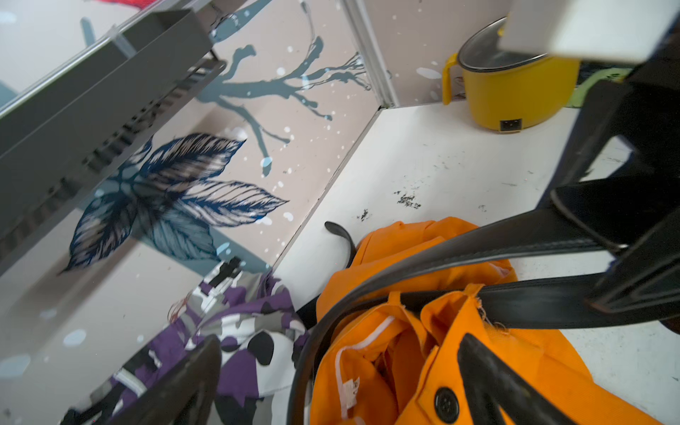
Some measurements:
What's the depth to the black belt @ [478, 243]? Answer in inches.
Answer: Approx. 4.6 inches.
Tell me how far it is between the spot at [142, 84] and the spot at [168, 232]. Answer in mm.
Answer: Approx. 265 millimetres.
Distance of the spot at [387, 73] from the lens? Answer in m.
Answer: Approx. 0.692 metres.
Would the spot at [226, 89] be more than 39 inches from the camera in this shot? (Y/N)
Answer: N.
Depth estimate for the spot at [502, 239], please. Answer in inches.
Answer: Approx. 4.6 inches.
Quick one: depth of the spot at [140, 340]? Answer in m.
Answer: Approx. 0.422 metres.
